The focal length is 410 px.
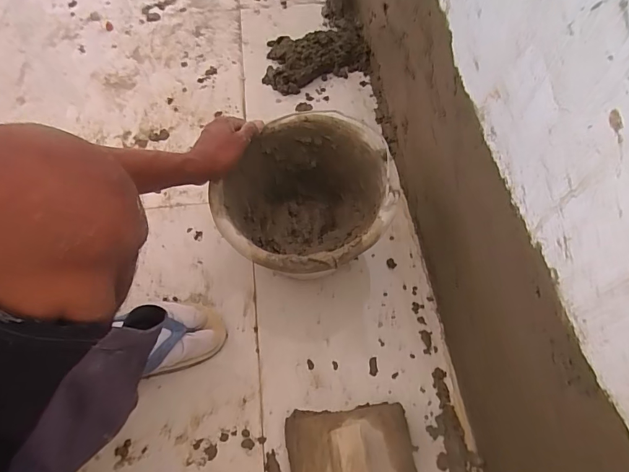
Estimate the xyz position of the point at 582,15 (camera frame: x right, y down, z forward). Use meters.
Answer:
(0.213, -0.176, 0.338)

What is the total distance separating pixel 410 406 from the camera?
58.1 cm

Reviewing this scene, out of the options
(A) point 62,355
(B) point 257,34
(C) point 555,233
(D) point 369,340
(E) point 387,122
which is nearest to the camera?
(A) point 62,355

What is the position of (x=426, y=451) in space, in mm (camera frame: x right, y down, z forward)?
(148, 287, 555)

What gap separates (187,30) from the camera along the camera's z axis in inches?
38.83

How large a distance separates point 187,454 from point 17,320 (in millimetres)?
399

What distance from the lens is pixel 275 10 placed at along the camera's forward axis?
1.035 meters

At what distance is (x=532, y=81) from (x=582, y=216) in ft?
0.470

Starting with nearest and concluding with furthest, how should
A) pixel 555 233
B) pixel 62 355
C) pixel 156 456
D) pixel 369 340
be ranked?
1. pixel 62 355
2. pixel 555 233
3. pixel 156 456
4. pixel 369 340

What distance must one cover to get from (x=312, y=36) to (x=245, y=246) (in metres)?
0.624

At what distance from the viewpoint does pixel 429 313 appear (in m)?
0.650

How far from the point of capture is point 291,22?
0.976 meters

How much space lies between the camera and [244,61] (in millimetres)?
963

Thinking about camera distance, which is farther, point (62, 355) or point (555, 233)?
point (555, 233)

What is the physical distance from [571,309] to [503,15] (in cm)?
30.8

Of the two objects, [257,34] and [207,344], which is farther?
[257,34]

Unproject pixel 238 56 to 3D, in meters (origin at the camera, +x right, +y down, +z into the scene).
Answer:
(-0.177, -0.415, 0.946)

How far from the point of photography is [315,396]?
1.917 ft

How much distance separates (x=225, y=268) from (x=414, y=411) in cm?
35.8

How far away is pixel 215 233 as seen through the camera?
714 mm

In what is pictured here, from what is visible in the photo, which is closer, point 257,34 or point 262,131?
point 262,131

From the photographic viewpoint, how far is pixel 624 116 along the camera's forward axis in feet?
1.000

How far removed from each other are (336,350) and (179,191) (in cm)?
40.0
